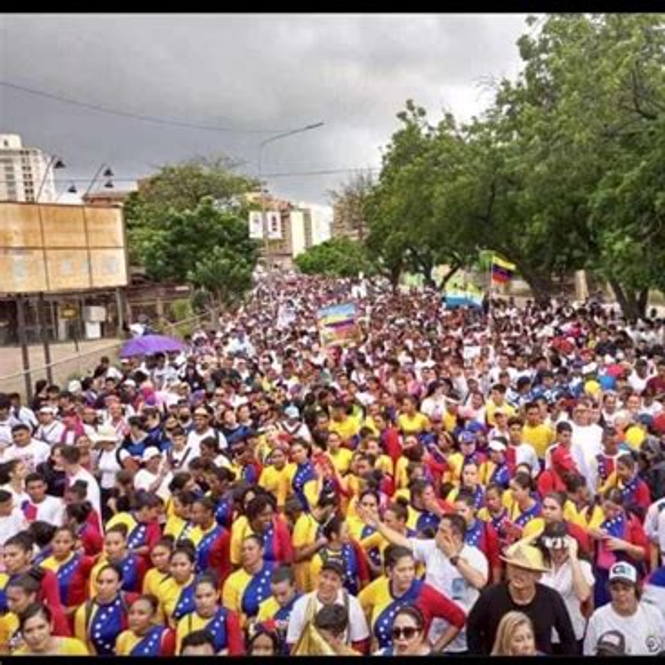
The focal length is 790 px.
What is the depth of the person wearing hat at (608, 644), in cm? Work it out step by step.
Edge pixels: (595, 646), (626, 646)
Real span ≈ 14.1 cm
Span in pixels = 626 − 595 = 31 px
Distance from the camera = focal length × real span ÷ span in pixels = 790 × 14.1 ÷ 31 = 359.3 cm
